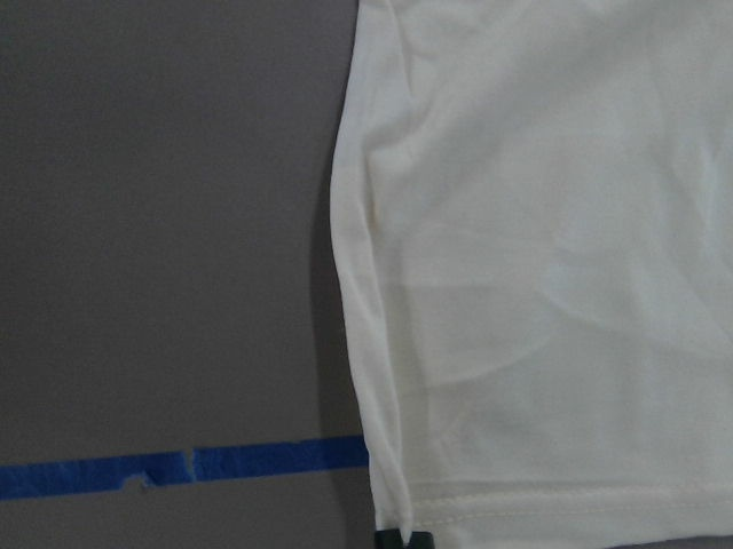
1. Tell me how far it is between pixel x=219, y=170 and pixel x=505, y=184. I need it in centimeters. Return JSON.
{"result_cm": 10}
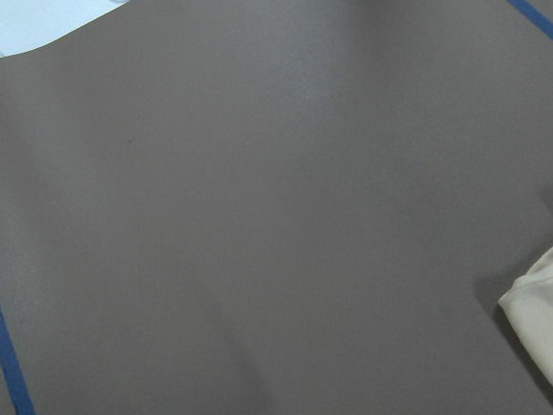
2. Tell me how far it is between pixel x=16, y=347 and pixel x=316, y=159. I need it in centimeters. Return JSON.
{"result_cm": 21}
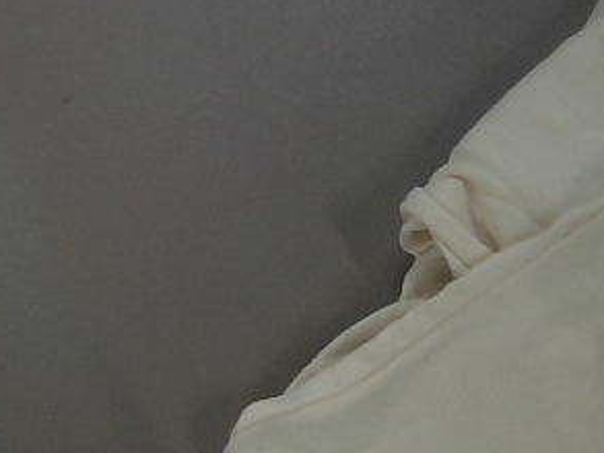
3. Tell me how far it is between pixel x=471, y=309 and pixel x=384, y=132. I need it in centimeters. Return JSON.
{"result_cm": 6}
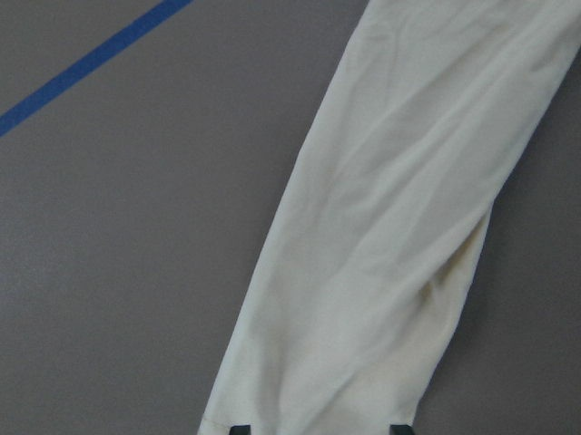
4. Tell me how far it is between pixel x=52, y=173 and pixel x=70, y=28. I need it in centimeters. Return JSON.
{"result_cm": 8}
